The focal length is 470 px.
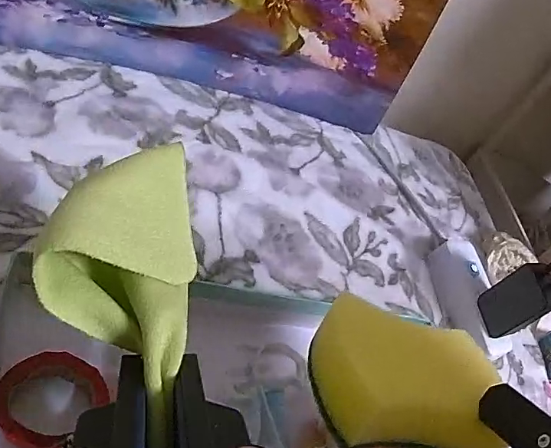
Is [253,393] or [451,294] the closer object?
[253,393]

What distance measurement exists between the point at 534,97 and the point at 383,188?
0.348 metres

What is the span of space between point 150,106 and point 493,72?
0.469 m

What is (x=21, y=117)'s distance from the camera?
308 mm

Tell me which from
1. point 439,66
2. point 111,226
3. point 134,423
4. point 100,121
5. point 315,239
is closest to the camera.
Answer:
point 134,423

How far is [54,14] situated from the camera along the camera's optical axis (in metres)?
0.345

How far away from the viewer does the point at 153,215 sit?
0.438 ft

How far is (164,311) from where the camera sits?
0.383ft

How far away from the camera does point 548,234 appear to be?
768mm

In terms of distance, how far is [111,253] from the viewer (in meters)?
0.116

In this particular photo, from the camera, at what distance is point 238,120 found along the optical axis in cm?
42.4

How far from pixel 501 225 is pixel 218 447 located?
63.5cm

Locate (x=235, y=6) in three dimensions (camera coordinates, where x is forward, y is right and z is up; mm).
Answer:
(387, -26, 192)

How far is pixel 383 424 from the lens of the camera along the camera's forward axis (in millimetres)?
167

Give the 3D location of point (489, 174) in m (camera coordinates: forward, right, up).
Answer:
(0.662, 0.330, 0.076)

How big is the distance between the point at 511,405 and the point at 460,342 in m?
0.048

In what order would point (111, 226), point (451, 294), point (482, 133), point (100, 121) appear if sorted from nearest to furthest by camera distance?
1. point (111, 226)
2. point (100, 121)
3. point (451, 294)
4. point (482, 133)

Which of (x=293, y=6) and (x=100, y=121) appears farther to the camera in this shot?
(x=293, y=6)

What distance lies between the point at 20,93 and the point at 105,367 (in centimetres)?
23.2

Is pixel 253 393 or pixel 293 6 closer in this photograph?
pixel 253 393

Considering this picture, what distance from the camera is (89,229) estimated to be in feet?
0.386

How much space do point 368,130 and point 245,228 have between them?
240mm

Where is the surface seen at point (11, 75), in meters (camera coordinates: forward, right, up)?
(0.330, -0.210, 0.128)
